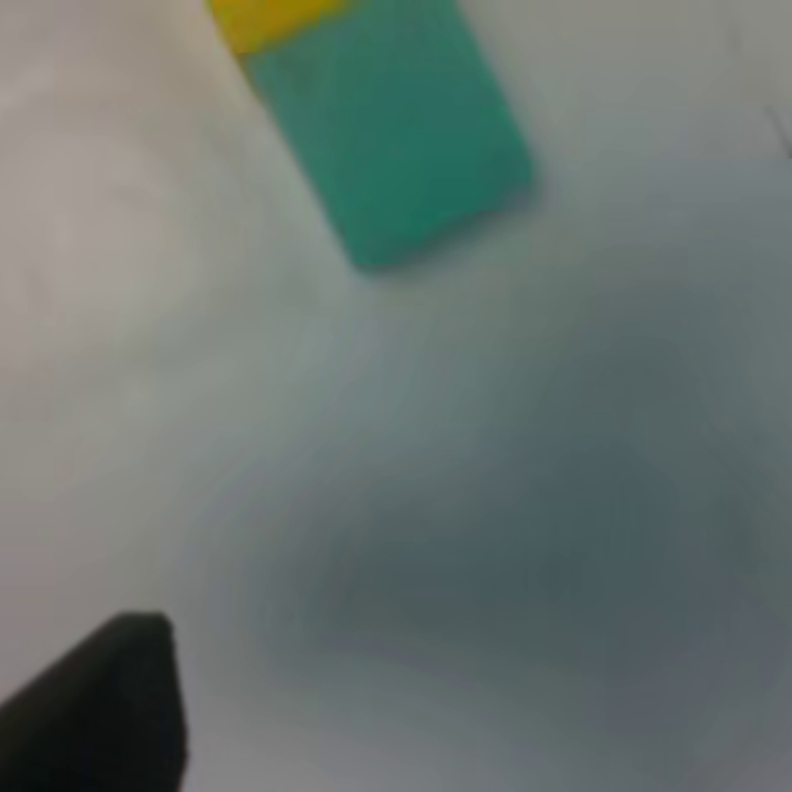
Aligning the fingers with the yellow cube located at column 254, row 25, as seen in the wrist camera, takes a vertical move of 6.4cm up.
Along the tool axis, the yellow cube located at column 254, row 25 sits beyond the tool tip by 12.8cm.
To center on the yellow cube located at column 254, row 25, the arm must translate left.
